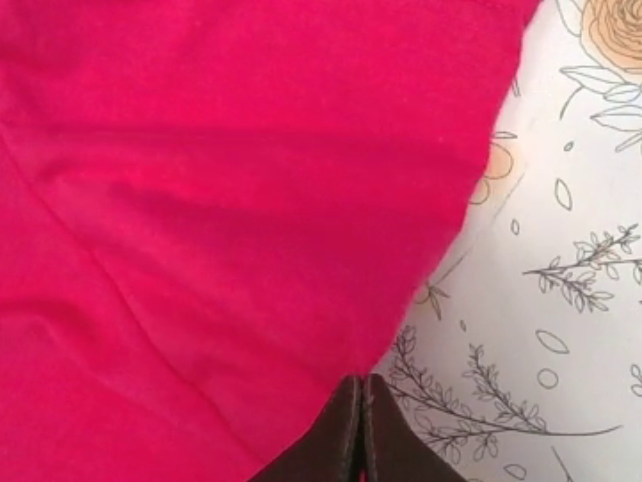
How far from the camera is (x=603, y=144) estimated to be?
21.1 centimetres

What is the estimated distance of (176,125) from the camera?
230mm

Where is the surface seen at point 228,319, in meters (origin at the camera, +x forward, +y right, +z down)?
(0.216, -0.028, 0.024)

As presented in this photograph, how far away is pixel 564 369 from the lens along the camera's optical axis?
20.8cm

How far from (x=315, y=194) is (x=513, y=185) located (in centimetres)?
6.1

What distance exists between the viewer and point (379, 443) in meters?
0.100

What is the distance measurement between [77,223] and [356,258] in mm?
91

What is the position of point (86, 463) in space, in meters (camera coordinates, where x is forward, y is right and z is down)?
(0.224, -0.076, 0.072)

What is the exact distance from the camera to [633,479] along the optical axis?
202mm

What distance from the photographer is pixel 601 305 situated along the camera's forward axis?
8.18 inches

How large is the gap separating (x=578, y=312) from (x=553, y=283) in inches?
0.46

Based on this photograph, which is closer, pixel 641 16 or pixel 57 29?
pixel 641 16

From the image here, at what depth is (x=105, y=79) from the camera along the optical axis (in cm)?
23.3

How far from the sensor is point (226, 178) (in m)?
0.223

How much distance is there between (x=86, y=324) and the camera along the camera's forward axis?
0.748 feet

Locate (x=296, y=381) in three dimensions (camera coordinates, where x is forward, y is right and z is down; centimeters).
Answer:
(21.4, -0.8, 4.3)

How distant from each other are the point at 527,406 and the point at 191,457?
0.353 ft

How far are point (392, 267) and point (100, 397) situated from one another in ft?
0.336

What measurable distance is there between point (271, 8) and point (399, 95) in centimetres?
4.8
